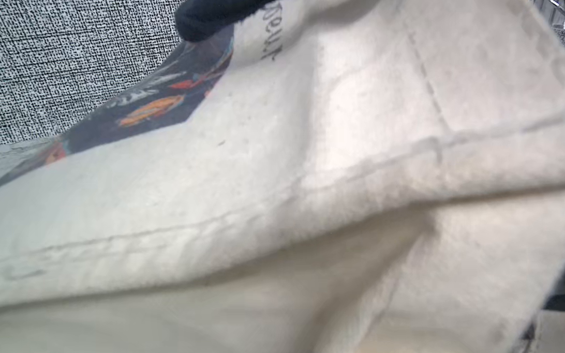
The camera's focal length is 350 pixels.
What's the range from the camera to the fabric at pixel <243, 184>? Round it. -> 0.08 meters
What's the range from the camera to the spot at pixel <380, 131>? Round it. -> 0.06 meters
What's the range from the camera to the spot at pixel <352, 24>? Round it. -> 0.09 meters
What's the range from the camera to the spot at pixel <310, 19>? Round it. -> 0.10 meters
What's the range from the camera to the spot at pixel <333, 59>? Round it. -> 0.08 meters
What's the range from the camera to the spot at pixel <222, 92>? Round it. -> 0.11 meters
